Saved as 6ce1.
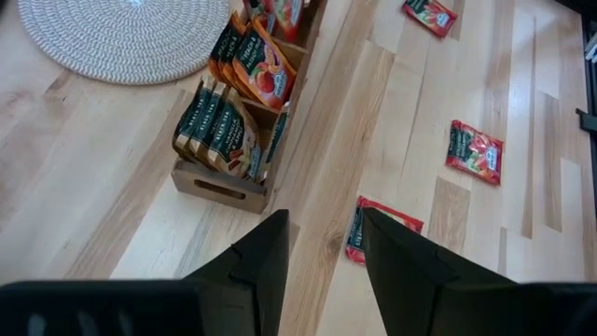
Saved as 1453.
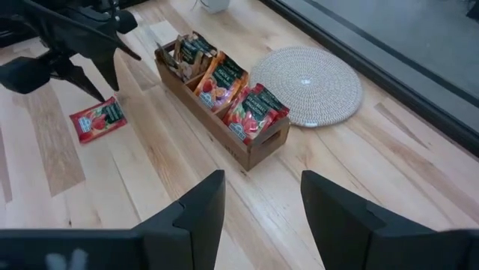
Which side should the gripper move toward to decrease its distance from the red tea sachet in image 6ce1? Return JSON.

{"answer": "right"}

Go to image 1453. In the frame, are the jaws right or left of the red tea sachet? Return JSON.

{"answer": "right"}

